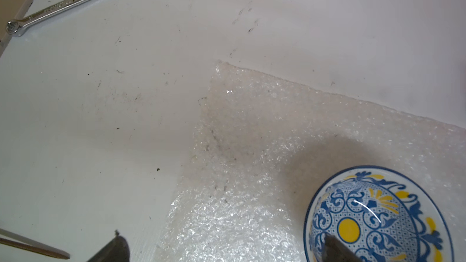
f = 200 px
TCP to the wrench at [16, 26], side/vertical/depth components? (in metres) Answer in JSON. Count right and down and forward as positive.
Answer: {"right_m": -0.290, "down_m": -0.092, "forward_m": 0.246}
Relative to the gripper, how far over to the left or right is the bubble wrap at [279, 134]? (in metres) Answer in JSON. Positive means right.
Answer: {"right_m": 0.066}
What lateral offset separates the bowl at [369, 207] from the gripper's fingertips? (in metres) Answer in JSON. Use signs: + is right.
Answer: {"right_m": 0.154}
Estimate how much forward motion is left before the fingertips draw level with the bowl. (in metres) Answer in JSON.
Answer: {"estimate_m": 0.092}
